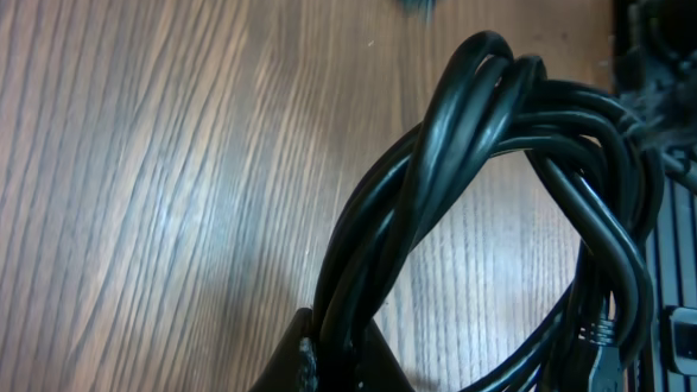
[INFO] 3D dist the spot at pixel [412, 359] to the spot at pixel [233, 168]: 16.6 cm
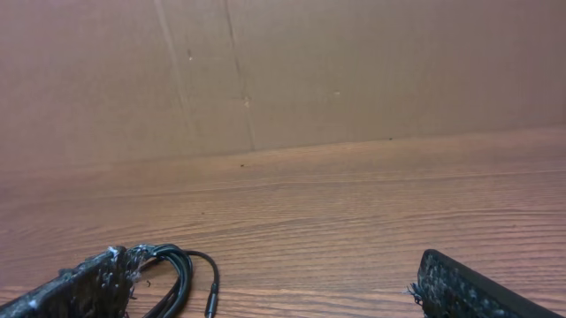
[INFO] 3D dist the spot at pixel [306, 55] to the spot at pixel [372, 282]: 42.6 cm
